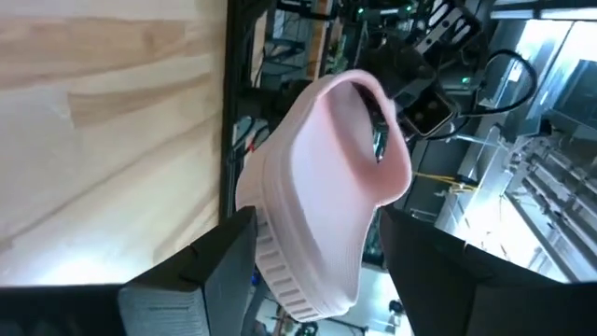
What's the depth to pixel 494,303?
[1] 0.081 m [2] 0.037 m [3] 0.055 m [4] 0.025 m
[3]
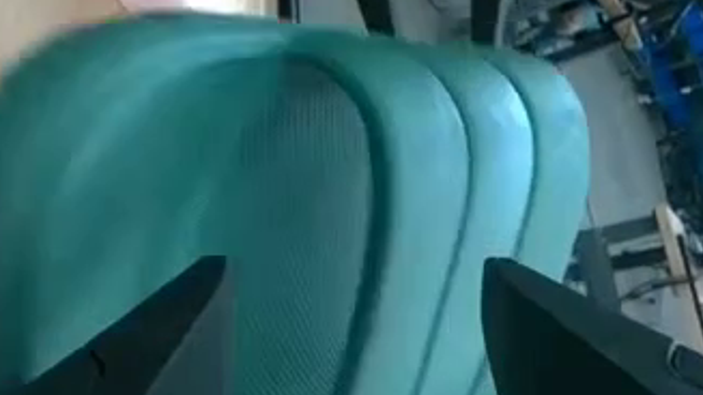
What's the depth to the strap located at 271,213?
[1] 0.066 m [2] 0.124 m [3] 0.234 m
[2]
